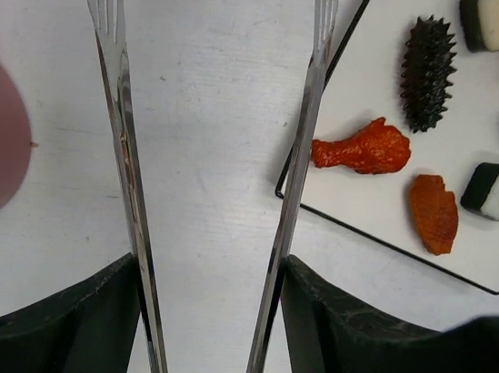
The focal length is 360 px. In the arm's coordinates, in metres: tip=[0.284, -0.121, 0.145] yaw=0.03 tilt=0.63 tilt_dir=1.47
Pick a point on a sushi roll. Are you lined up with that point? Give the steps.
Sushi roll: at (492, 195)
Where the gripper would land if lowered straight down: (201, 198)
Gap right in the image: about 0.212 m
Gap up in the image: about 0.007 m
Image right, in the arm's axes = (cos(yaw), sin(yaw)) = (cos(0.03), sin(0.03)) = (1.000, 0.030)
Image up, in the arm's axes = (-sin(yaw), cos(yaw)) = (-0.030, 1.000)
Move = gap right * image right + gap up * image up = 0.212 * (1.000, 0.030) + 0.007 * (-0.030, 1.000) = (0.212, 0.013) m
Goal = tip + move = (0.284, -0.121) + (0.212, 0.013) = (0.496, -0.108) m
Distance to move = sqrt(0.212^2 + 0.013^2) = 0.212 m
Lined up (within 0.02 m)? 0.212 >= 0.02, so no
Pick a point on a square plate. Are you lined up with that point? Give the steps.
Square plate: at (470, 136)
Where the gripper would land if lowered straight down: (201, 198)
Gap right in the image: about 0.205 m
Gap up in the image: about 0.048 m
Image right, in the arm's axes = (cos(yaw), sin(yaw)) = (cos(0.03), sin(0.03)) = (1.000, 0.030)
Image up, in the arm's axes = (-sin(yaw), cos(yaw)) = (-0.030, 1.000)
Move = gap right * image right + gap up * image up = 0.205 * (1.000, 0.030) + 0.048 * (-0.030, 1.000) = (0.204, 0.054) m
Goal = tip + move = (0.284, -0.121) + (0.204, 0.054) = (0.488, -0.067) m
Distance to move = sqrt(0.204^2 + 0.054^2) = 0.211 m
Lined up (within 0.02 m)? 0.211 >= 0.02, so no
